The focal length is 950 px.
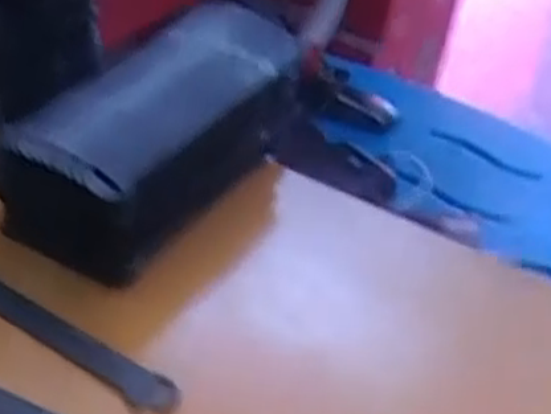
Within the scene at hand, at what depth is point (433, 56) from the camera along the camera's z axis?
69.74 inches

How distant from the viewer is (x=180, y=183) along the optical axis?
61.0 centimetres

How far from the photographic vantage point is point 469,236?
29.75 inches

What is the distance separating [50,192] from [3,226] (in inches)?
2.85

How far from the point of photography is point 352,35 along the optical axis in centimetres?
151.6

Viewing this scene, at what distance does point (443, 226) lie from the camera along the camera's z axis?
29.44 inches

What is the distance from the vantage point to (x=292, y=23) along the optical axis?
1.416m

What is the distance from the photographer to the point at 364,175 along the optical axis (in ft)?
2.642

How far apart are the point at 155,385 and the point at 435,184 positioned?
1.352 feet

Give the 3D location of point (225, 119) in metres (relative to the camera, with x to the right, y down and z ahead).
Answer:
(-0.032, -0.055, 0.611)

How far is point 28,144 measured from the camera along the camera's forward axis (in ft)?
1.698

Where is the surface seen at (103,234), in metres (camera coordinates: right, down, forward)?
(-0.095, 0.015, 0.522)

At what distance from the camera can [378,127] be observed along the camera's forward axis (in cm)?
90.2

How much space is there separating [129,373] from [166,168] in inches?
6.39

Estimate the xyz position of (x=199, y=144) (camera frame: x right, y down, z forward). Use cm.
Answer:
(-4.9, -3.9, 60.6)
